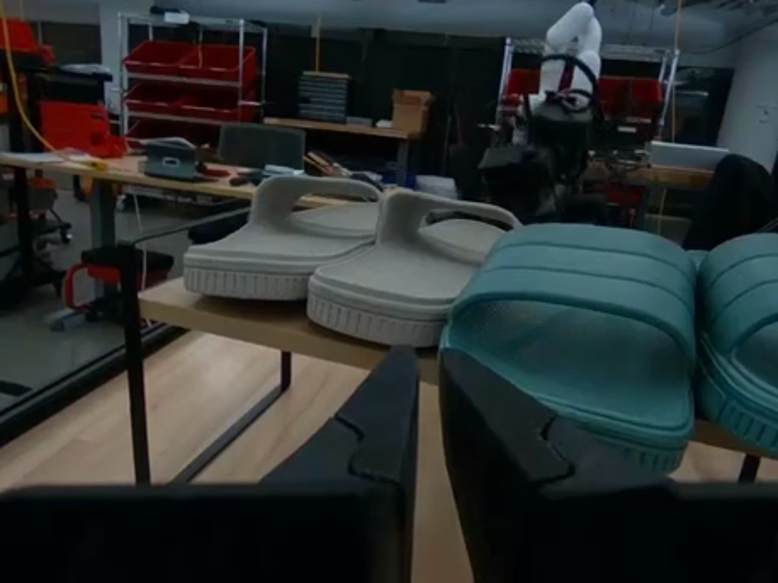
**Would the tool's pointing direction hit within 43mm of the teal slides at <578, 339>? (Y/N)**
N.

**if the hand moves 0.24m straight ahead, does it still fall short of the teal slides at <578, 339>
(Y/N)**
N.

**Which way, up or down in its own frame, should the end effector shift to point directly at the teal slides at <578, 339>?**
Down.

